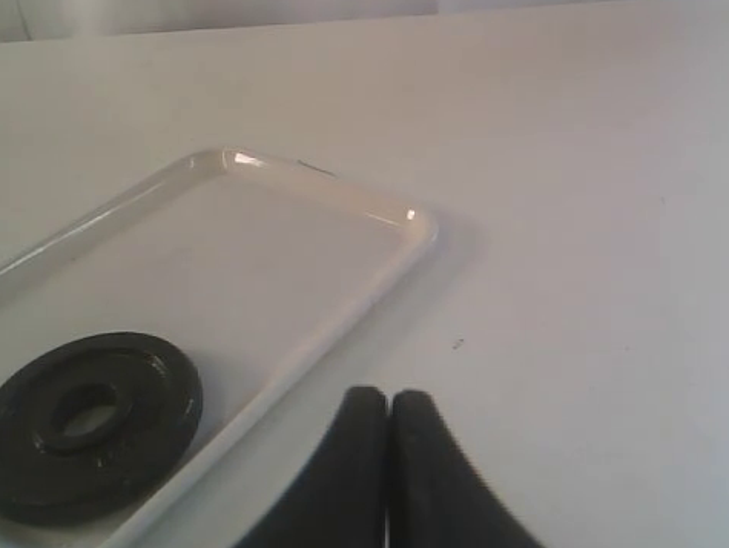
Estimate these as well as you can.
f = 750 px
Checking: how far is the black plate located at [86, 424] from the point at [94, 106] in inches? approximately 14.9 in
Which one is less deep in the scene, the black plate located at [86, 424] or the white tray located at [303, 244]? the black plate
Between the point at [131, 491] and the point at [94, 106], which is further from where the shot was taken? the point at [94, 106]
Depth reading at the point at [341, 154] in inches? approximately 20.9 in
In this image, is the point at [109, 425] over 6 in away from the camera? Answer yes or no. yes
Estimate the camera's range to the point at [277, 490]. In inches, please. approximately 12.6 in
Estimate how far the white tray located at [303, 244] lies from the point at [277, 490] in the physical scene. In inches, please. approximately 6.6 in
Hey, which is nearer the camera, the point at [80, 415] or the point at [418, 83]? the point at [80, 415]
